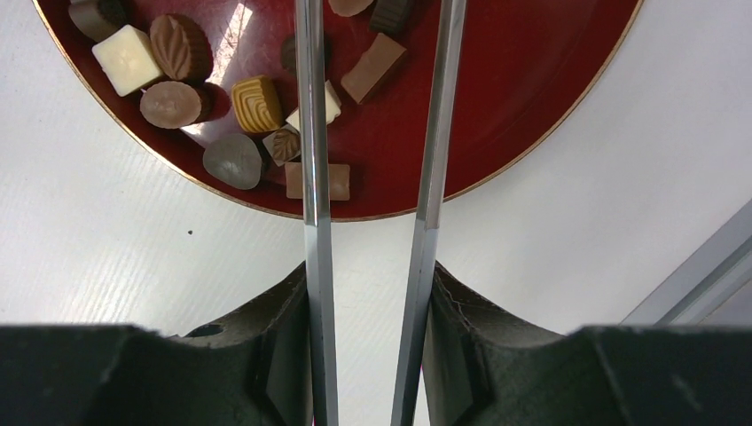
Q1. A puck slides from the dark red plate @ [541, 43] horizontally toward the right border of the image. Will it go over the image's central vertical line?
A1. no

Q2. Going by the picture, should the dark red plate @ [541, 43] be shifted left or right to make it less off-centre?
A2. left

